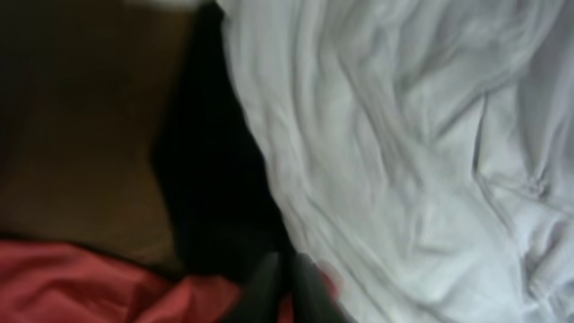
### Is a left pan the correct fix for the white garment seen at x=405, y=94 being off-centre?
no

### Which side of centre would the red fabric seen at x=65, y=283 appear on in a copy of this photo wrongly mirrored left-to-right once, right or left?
right

